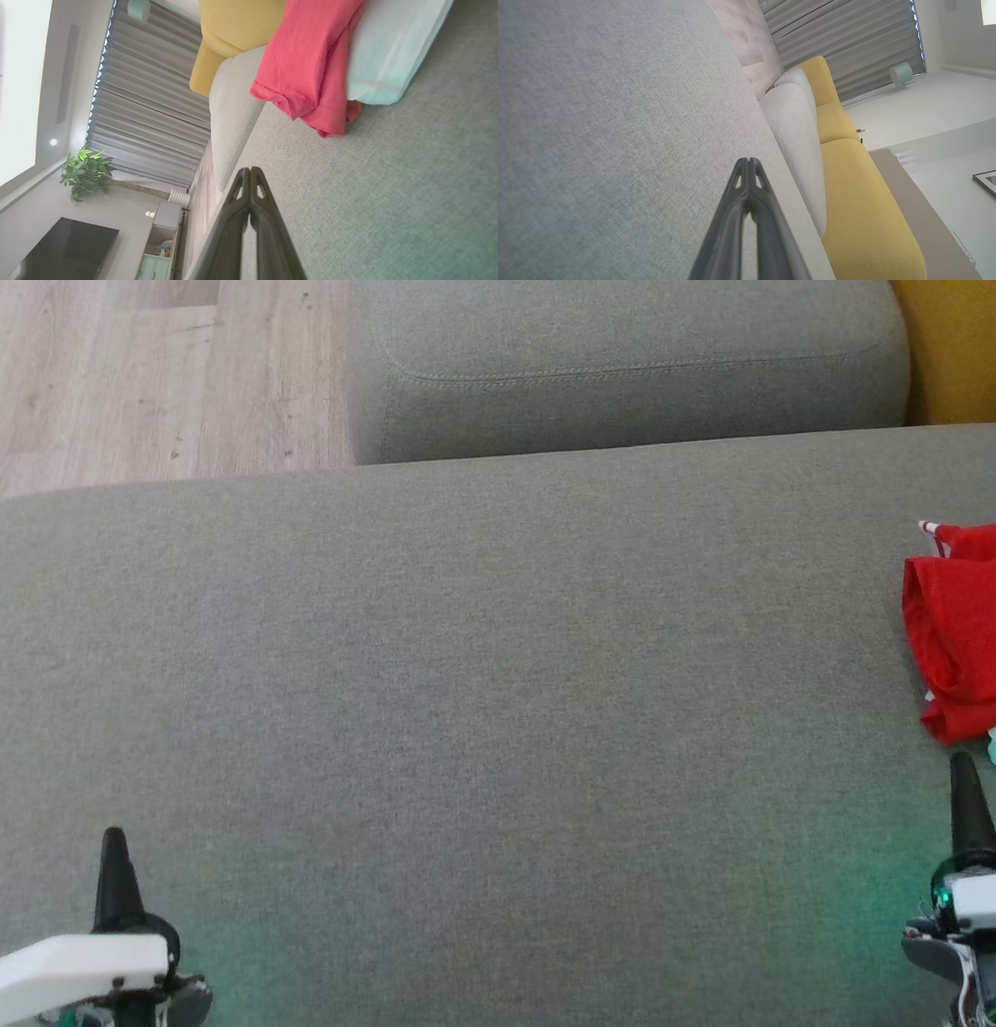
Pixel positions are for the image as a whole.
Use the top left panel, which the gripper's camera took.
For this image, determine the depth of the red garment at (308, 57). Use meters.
0.161 m.

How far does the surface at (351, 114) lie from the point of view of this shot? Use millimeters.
158 mm.

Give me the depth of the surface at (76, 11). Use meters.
2.691 m.

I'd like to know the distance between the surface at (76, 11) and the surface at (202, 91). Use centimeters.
197.0 cm.

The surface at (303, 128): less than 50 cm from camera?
Yes.

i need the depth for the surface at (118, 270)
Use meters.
2.121 m.

